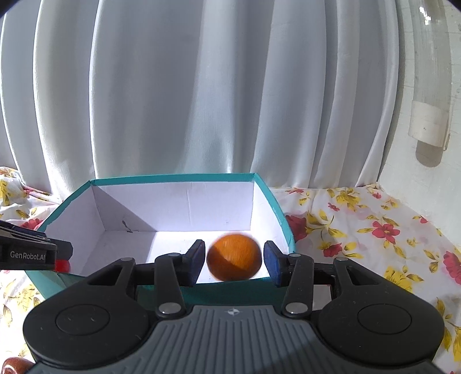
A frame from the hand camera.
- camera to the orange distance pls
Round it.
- Approximately 5 inches.
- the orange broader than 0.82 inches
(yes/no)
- yes
